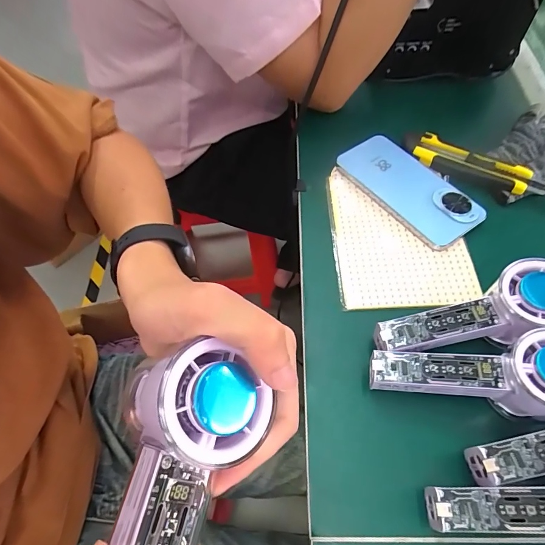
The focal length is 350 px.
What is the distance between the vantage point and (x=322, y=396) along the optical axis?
27.8 cm

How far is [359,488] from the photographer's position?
24.0 cm

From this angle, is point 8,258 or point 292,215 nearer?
point 8,258

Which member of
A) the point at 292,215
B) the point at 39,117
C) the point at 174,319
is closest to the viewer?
the point at 174,319

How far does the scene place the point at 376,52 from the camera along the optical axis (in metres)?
0.407

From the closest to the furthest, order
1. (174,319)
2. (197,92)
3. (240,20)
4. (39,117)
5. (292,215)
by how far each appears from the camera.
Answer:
(174,319)
(39,117)
(240,20)
(197,92)
(292,215)

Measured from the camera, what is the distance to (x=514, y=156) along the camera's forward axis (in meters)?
0.421

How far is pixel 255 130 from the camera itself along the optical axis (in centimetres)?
64.4

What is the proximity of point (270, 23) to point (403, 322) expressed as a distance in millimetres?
325

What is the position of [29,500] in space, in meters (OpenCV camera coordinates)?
(-0.234, 0.221, 0.318)

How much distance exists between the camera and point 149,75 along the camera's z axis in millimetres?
543

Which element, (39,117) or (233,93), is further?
(233,93)

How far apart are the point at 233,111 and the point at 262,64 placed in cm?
21.3

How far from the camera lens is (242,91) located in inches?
23.08

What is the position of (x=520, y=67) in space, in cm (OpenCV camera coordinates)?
(35.1, -28.4, 52.8)

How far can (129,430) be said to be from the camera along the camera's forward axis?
15.89 inches

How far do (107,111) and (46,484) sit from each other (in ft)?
1.188

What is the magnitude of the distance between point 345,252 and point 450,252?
0.337 ft

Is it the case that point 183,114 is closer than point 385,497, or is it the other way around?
point 385,497

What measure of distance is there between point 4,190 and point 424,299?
14.24 inches

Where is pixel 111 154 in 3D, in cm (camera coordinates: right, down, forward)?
(-13.9, -9.9, 32.0)

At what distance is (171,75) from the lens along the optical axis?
53.4cm

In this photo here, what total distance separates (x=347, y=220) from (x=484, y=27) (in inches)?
11.70
